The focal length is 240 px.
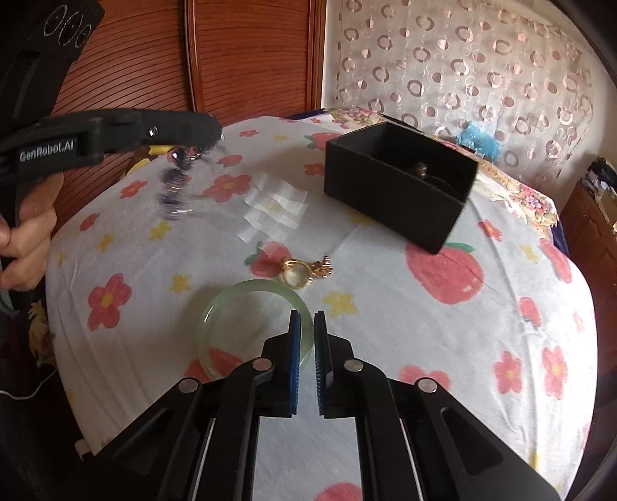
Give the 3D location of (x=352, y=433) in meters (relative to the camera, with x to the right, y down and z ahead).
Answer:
(0.024, 0.091, 0.099)

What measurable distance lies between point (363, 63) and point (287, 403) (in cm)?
227.7

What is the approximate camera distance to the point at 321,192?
9.11 inches

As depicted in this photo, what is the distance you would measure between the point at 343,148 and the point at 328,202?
0.06 m

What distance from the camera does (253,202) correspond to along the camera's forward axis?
219 mm

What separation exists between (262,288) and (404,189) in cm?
12.6

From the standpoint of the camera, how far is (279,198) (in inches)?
8.77

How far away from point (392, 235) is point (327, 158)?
3.47 inches

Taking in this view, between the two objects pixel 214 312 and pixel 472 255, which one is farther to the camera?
pixel 472 255

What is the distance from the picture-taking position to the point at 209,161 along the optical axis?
0.917ft

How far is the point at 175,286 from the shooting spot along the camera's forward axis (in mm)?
155

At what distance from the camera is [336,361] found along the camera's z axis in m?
0.08

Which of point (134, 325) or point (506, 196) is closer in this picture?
point (134, 325)

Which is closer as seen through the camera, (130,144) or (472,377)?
(130,144)

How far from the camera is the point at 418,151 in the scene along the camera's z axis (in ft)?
0.78

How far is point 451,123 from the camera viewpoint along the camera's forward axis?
55.67 inches

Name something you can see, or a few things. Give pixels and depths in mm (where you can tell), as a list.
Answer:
- pale green bangle [231,308]
- box [397,192]: 170 mm
- wooden wardrobe [251,58]

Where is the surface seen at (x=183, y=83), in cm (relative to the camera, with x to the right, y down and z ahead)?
(-44.0, -62.9, 57.9)
